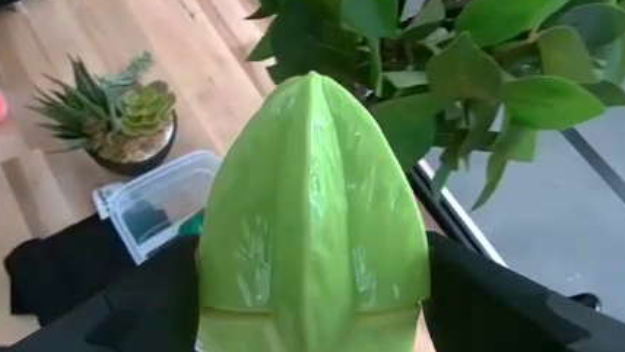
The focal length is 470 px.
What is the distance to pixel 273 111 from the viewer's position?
91 millimetres

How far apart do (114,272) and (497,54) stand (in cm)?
40.6

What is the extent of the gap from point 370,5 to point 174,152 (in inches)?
16.18

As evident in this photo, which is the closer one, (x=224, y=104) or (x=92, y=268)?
(x=92, y=268)

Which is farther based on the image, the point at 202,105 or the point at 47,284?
the point at 202,105

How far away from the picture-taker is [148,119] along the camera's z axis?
478 mm

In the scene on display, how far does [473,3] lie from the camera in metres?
0.178

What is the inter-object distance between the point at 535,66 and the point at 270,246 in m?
0.153

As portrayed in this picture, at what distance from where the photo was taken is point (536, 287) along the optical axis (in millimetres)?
80

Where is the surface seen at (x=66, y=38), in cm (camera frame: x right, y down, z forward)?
(-31.8, -17.8, 58.1)

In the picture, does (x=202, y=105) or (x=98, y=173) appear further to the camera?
(x=202, y=105)

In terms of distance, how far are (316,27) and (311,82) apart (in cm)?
12.2

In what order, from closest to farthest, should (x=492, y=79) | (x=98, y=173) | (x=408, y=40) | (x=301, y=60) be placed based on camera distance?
(x=492, y=79)
(x=408, y=40)
(x=301, y=60)
(x=98, y=173)

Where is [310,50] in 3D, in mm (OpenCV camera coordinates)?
(-2, -56, 211)

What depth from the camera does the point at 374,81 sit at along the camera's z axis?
0.627 feet

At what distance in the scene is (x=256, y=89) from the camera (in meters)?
0.618

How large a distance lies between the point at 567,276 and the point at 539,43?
1.712 meters

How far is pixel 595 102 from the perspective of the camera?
170mm

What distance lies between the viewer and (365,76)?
0.204m

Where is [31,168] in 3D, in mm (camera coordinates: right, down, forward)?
(-312, -8, 497)

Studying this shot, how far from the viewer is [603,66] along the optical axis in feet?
0.708

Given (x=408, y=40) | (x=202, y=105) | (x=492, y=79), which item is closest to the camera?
(x=492, y=79)

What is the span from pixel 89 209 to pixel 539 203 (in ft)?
5.466
